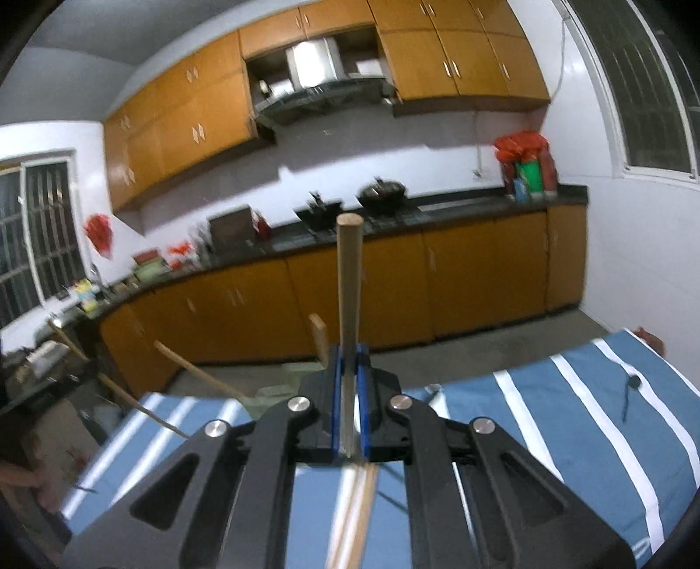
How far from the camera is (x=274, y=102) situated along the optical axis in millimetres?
1302

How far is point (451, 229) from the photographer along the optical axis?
53.30 inches

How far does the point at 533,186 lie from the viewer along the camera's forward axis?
58.75 inches

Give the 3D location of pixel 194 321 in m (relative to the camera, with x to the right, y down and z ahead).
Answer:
(-1.121, 0.263, 1.716)

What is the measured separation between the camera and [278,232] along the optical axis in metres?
2.016

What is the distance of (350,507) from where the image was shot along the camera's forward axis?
0.259 metres

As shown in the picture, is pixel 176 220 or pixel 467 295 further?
pixel 176 220

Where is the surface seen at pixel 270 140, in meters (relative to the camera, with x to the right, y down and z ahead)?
(-0.569, -1.047, 1.690)

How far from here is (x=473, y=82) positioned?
1.201 meters

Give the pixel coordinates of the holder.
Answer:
(280, 389)

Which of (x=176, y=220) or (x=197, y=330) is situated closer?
(x=197, y=330)

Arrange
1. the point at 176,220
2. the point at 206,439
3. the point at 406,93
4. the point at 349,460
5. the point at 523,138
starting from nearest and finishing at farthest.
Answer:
1. the point at 206,439
2. the point at 349,460
3. the point at 406,93
4. the point at 523,138
5. the point at 176,220

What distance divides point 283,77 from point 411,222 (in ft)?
5.087

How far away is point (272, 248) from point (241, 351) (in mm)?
771

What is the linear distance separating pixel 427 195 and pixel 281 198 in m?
1.099

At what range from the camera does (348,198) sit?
1.912 m

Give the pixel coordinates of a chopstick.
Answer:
(197, 372)

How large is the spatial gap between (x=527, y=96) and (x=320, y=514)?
2201 mm

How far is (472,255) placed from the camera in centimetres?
138.7

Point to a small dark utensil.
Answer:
[630, 389]
